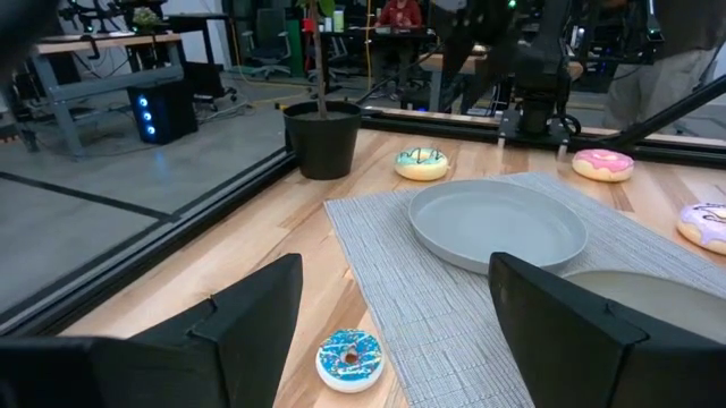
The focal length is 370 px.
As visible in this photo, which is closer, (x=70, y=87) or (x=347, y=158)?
(x=347, y=158)

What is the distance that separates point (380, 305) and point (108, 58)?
404.5cm

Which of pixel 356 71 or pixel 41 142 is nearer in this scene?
pixel 41 142

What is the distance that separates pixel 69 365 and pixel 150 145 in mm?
3881

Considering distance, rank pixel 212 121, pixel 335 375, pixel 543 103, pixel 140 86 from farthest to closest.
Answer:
pixel 212 121, pixel 140 86, pixel 543 103, pixel 335 375

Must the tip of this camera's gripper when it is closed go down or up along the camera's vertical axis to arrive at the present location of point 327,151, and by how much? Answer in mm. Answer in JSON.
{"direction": "up", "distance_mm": 100}

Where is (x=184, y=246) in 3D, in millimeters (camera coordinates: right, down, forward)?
(-201, 44, 405)

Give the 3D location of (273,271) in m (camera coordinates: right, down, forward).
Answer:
(-0.023, 0.016, 0.091)

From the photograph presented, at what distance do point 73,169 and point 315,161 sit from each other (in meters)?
3.185

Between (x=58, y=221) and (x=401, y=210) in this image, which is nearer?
(x=401, y=210)

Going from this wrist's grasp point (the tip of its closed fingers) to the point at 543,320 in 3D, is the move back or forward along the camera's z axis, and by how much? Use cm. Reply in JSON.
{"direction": "back", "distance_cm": 3.1}

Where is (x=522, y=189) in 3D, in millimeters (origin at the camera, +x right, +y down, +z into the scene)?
(211, -23, 494)

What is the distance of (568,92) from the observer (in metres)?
0.626

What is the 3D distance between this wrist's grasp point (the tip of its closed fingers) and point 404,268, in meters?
0.269

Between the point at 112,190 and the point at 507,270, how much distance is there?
3.000 metres

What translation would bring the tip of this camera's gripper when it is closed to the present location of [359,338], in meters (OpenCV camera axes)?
(-0.015, 0.079, 0.165)

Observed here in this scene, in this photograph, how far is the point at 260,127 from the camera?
3811mm

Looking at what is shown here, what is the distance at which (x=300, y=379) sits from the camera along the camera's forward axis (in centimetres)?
26.2

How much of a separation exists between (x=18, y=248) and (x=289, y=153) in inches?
84.53

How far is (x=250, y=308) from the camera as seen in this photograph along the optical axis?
0.233ft

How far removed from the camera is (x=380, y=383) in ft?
0.849

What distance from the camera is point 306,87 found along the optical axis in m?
4.978

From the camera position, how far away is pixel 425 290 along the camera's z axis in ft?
1.128

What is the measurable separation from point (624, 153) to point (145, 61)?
405.4 centimetres

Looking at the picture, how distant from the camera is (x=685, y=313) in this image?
0.303m

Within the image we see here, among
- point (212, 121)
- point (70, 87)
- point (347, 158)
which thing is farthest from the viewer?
point (212, 121)

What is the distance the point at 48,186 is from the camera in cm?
256.1
